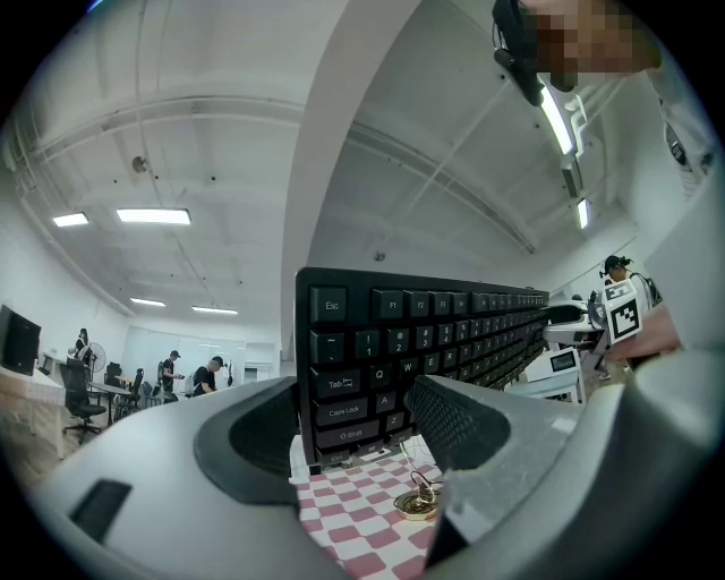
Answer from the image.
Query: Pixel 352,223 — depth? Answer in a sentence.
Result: The depth of pixel 352,223 is 107.0 in.
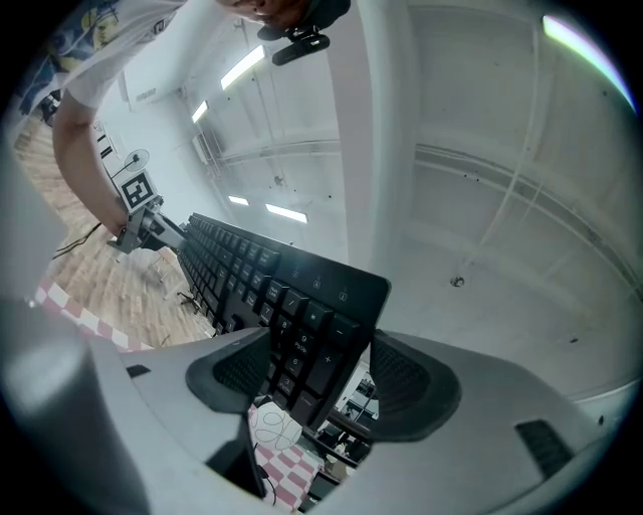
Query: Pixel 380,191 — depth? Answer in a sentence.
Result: The depth of pixel 380,191 is 41.9 in.
